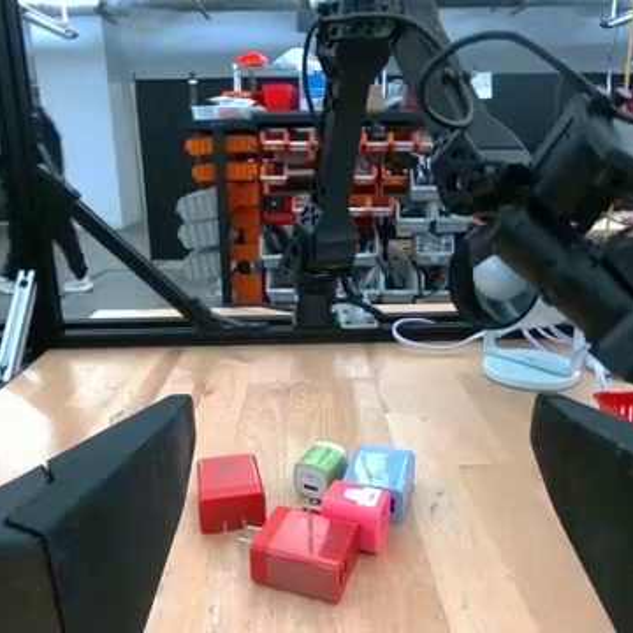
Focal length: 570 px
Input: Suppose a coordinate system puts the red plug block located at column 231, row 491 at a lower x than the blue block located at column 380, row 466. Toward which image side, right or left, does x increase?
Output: Right.
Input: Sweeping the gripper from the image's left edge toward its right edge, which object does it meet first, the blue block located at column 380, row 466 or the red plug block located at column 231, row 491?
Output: The red plug block.
